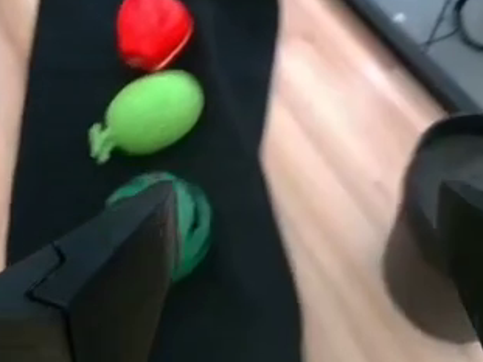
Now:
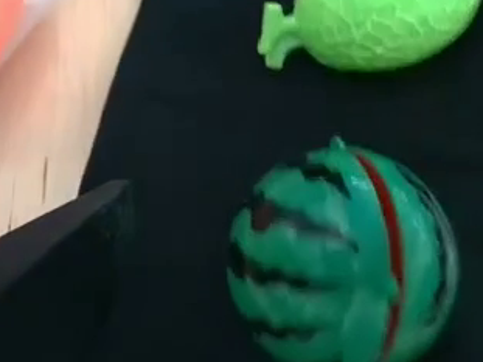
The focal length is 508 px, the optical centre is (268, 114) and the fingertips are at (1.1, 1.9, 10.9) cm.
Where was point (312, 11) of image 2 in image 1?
[118, 124]
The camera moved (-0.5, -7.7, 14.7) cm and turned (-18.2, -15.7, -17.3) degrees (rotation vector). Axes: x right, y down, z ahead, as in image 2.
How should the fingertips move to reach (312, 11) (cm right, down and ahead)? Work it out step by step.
Same point in image 1: (118, 124)
Lens distortion: small
With the camera's turn undone = (118, 124) rotated by (18.2, 15.7, 17.3) degrees = (285, -63)
Shift in y = -63 - 11 = -74 px
Pixels from centre = -63 - 114 = -177 px
Depth = (focal length * move down - pixels from centre * move ahead) / shift = (508 * (-7.7) - (-177) * 14.7) / (-74) = (-3911.6 - (-2601.9)) / (-74) = -1309.7 / (-74) = 17.7 cm
Right of the camera = (x - centre x) * depth / focal length = (312 - 268) * 17.7 / 508 = 1.5 cm
Down from the camera = (y - centre y) * depth / focal length = (11 - 114) * 17.7 / 508 = -3.6 cm
Offset = (right, down, depth) - fingertips = (1.5, -3.6, 17.7) - (1.1, 1.9, 10.9) = (0.4, -5.5, 6.8) cm
Between the fingers? no
